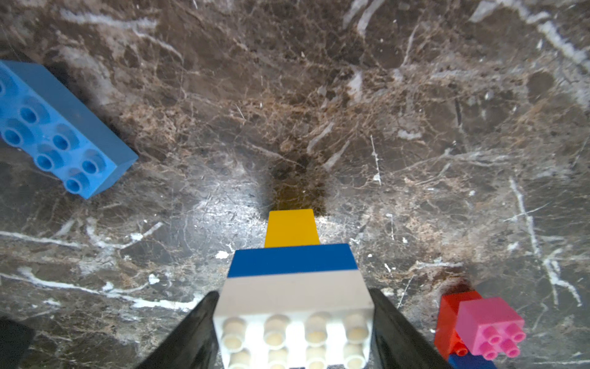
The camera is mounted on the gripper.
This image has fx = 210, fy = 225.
Which way should you move, and how far in each direction, so you point directly at the small light blue lego brick at (95, 150)?
A: left 0.111 m; down 0.052 m B: right 0.111 m; down 0.052 m C: left 0.111 m; up 0.052 m D: right 0.111 m; up 0.052 m
-> C
How far is the small light blue lego brick at (95, 150) in front of your fingers, counting only the gripper's forward direction?
A: 0.211 m B: 0.046 m C: 0.099 m D: 0.022 m
-> B
